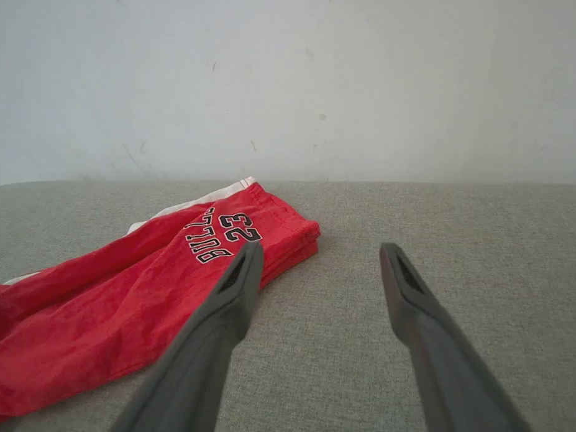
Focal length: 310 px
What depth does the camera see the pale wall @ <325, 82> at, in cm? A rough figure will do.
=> The depth is 42 centimetres.
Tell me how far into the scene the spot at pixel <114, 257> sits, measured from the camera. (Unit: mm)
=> 273 millimetres from the camera.
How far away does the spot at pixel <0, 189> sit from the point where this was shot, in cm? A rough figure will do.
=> That's 57 centimetres.
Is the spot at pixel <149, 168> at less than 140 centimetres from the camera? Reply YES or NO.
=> YES.
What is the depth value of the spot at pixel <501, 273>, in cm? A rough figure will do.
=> It's 22 centimetres away.
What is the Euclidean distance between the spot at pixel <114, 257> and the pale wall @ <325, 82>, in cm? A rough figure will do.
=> About 33 centimetres.
